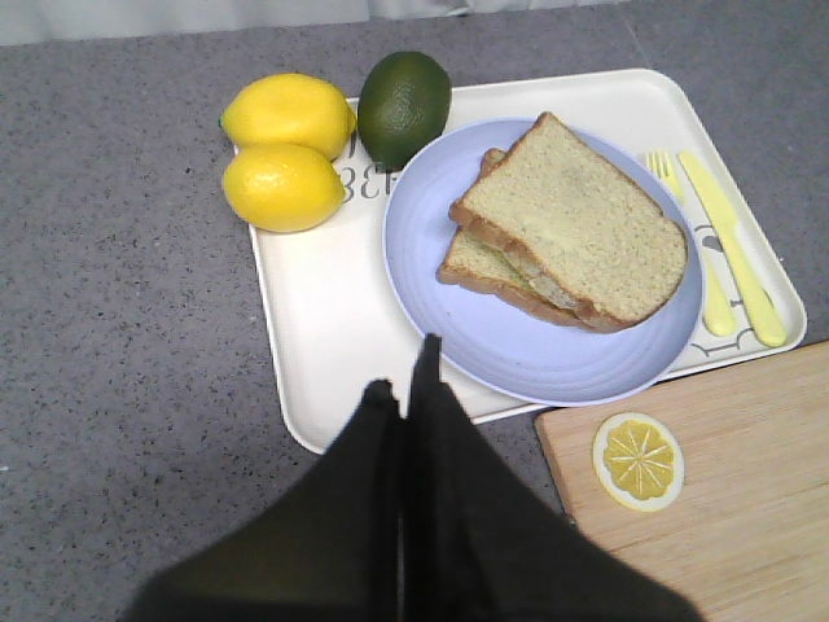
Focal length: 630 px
Q: Once the picture is given a quarter turn to the left, is the lime positioned lower or higher than the sandwich?
A: Lower
Q: If the arm reached for the image centre instead of the sandwich, which way would it be off from the sandwich, left or right?
A: Left
